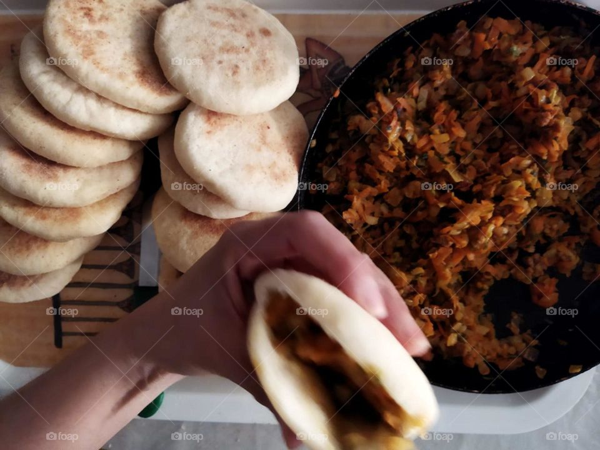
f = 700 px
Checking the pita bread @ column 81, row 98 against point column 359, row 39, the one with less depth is the pita bread @ column 81, row 98.
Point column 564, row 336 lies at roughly 20.5in from the camera.
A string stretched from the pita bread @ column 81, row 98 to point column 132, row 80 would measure 1.5in.
